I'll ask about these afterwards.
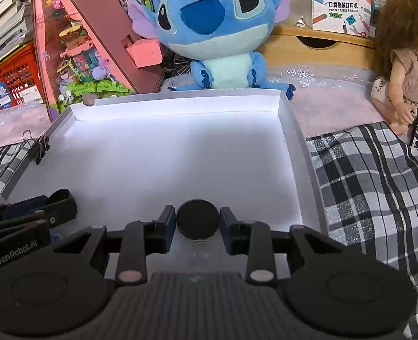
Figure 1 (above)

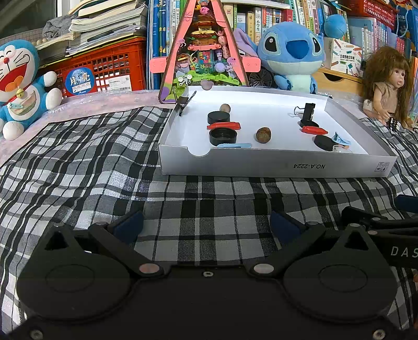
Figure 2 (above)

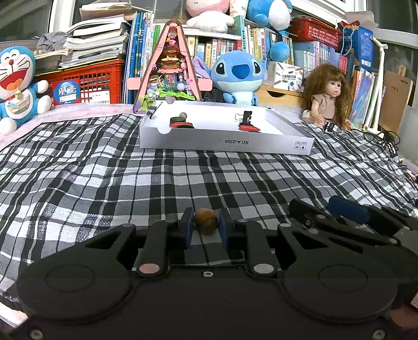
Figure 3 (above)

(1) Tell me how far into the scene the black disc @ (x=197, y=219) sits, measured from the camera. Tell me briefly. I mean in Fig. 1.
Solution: Looks like 0.173 meters.
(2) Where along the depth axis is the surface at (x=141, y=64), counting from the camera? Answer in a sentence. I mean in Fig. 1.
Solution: It's 0.271 meters away.
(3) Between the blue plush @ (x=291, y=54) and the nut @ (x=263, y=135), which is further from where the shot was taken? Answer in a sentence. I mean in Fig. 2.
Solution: That would be the blue plush.
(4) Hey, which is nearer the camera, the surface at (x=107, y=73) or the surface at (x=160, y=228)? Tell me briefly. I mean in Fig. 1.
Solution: Going with the surface at (x=160, y=228).
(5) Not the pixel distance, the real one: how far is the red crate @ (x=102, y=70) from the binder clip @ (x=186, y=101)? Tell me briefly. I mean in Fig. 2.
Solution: Somewhere around 0.297 meters.
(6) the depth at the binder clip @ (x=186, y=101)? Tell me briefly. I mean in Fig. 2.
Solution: 0.277 meters or so.
